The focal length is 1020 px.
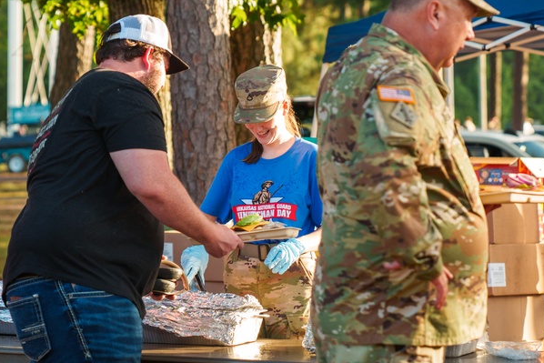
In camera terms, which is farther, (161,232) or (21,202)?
(21,202)

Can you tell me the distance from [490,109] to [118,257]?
1716 inches

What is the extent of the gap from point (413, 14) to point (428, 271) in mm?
632

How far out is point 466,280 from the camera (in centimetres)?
252

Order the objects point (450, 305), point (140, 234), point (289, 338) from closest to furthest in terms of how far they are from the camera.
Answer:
point (450, 305) → point (140, 234) → point (289, 338)

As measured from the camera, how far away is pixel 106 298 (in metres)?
2.86

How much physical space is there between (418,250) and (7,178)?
28463mm

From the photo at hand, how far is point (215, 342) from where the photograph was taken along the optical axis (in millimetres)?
3417

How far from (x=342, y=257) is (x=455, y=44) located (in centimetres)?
60

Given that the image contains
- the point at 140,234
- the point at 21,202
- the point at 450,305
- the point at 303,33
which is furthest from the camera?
the point at 303,33

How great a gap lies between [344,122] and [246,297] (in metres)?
1.34

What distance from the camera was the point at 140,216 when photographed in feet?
9.75

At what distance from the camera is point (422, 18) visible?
8.27 ft

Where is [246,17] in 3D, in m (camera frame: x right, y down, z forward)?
(-0.19, -1.18, 7.38)

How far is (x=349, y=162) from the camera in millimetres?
2424

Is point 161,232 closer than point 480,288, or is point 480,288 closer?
point 480,288

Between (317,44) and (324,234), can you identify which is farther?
(317,44)

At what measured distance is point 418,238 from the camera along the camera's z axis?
7.79 feet

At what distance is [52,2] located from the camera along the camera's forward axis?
30.8 feet

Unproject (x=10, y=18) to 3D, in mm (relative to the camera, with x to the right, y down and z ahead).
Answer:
(-8778, -5477, 33760)

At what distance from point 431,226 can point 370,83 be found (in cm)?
36

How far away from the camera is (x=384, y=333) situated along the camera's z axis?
7.94 feet

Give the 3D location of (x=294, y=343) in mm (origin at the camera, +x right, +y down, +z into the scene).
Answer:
(78, 570, 3576)
